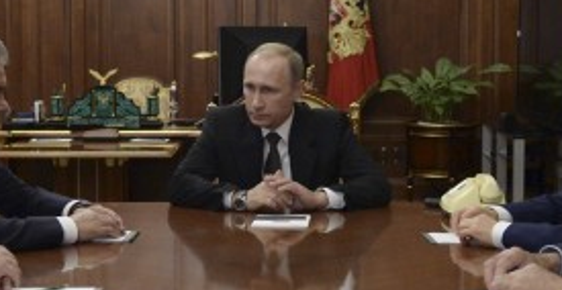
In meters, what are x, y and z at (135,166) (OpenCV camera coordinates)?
(-0.89, 0.13, 7.72)

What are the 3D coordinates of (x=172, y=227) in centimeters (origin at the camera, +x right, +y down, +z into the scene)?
(-33, 25, 389)

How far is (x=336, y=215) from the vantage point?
4.13 metres

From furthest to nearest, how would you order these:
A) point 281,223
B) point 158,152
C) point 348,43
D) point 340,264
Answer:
point 348,43 → point 158,152 → point 281,223 → point 340,264

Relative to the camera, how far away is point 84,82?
9015 mm

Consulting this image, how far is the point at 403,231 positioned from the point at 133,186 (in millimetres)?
4206

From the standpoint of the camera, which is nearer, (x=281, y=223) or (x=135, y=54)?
(x=281, y=223)

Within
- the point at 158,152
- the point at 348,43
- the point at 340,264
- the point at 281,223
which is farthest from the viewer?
the point at 348,43

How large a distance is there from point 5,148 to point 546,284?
500 cm

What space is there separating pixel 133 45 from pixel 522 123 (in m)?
2.96

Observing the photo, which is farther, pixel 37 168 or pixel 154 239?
pixel 37 168

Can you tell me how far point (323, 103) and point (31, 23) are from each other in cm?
386

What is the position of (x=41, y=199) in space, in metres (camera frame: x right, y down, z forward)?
(-0.77, 0.17, 4.09)

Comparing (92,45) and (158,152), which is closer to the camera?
(158,152)

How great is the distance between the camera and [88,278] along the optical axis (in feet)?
10.2

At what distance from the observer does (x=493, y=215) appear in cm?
354

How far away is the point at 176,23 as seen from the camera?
29.3 ft

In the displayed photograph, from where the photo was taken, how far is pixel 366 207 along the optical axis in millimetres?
4271

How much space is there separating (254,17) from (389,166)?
144 cm

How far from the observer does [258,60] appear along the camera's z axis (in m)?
4.49

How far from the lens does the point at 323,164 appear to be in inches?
180

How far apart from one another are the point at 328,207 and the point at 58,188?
3.47 meters

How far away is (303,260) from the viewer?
3.28 m
